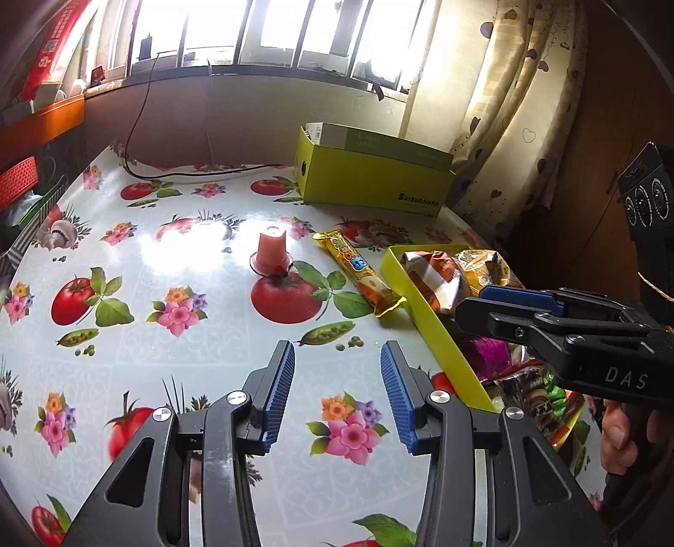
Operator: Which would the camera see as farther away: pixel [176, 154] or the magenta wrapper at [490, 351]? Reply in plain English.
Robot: Pixel [176, 154] is further.
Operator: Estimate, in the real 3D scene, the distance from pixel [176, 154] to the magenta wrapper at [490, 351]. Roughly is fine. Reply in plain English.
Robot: About 0.70m apart.
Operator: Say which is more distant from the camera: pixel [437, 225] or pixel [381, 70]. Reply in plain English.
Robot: Pixel [381, 70] is more distant.
